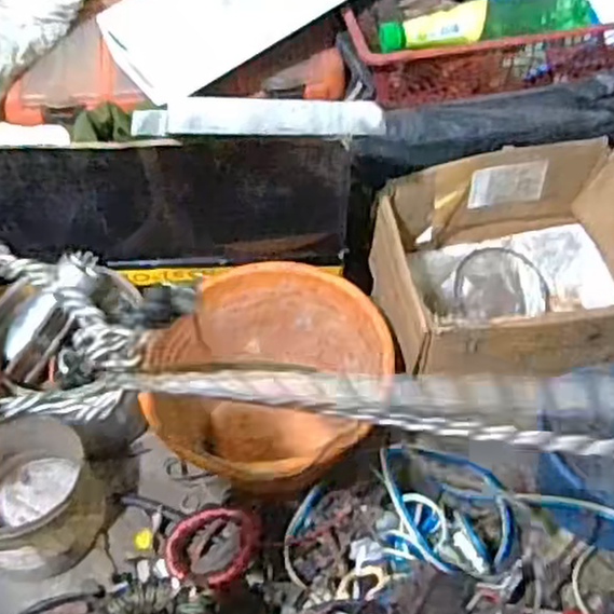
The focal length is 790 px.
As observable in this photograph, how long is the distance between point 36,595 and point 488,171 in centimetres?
68.2

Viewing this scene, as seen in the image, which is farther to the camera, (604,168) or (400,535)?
(604,168)

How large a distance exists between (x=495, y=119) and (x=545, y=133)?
0.060m

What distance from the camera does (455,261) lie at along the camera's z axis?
979 mm

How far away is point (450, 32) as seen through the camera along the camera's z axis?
854 millimetres

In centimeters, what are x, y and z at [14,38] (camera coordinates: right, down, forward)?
(-33.3, -30.6, 87.6)

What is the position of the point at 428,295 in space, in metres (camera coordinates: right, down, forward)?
(0.147, -0.015, 0.983)

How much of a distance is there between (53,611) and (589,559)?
556 millimetres

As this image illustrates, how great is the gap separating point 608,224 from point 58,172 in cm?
61.5

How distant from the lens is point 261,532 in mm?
823

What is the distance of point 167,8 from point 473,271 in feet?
1.549

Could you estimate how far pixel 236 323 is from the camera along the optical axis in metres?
0.918

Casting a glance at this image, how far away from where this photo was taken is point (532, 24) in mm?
898

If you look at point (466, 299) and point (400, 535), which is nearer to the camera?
point (400, 535)

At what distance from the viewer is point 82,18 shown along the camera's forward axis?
941 millimetres

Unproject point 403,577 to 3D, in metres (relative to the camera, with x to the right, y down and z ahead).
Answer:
(0.087, 0.248, 0.740)

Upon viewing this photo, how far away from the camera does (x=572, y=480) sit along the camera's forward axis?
30.61 inches

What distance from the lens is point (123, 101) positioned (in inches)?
34.08

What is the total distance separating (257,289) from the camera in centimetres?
88.5

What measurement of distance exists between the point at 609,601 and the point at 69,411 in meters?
0.637
